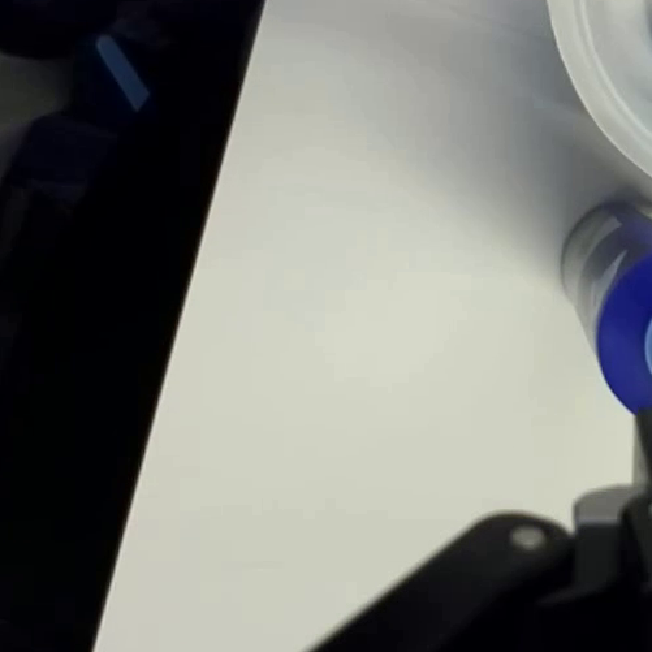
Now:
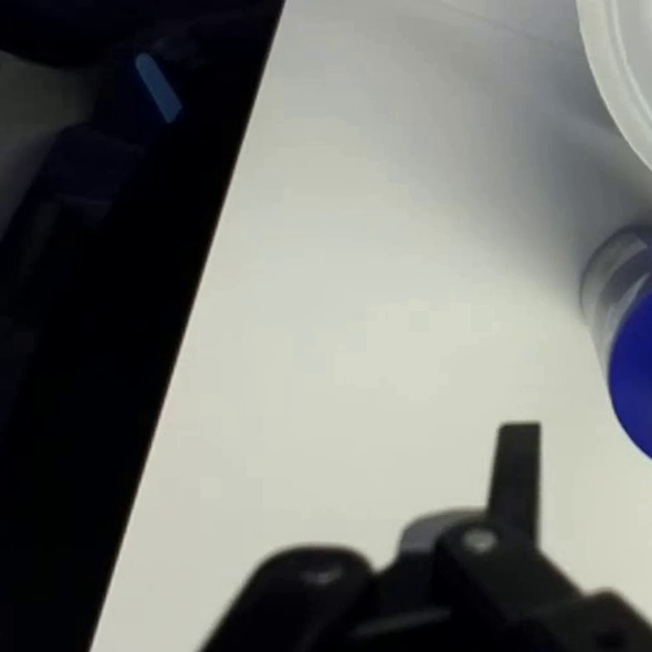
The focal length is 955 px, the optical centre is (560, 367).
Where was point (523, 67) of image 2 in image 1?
[496, 54]
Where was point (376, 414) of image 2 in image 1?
[367, 387]
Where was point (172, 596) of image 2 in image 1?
[178, 566]
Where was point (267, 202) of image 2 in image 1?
[256, 189]
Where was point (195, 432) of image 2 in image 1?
[195, 410]
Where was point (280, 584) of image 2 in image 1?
on the gripper
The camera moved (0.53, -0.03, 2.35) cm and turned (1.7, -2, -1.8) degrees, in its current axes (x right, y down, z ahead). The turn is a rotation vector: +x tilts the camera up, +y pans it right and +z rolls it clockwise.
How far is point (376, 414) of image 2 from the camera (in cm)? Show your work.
Same point in image 1: (367, 387)
Lens distortion: small
With the camera's turn undone = (367, 387) rotated by (-1.7, 2, 1.8) degrees = (400, 410)
Shift in x = 400 - 376 = 24 px
Pixels from centre = 400 - 560 = -160 px
Depth = (focal length · move right - pixels from centre · move ahead) / shift = (955 · 0.53 - (-160) · 2.35) / 24 = (506.15 - (-376)) / 24 = 882.15 / 24 = 36.8 cm
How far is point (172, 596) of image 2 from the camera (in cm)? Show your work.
Same point in image 1: (178, 566)
Lens distortion: small
With the camera's turn undone = (178, 566) rotated by (-1.7, 2, 1.8) degrees = (207, 581)
Shift in x = 207 - 172 = 35 px
Pixels from centre = 207 - 560 = -353 px
Depth = (focal length · move right - pixels from centre · move ahead) / shift = (955 · 0.53 - (-353) · 2.35) / 35 = (506.15 - (-829.55)) / 35 = 1335.7 / 35 = 38.2 cm
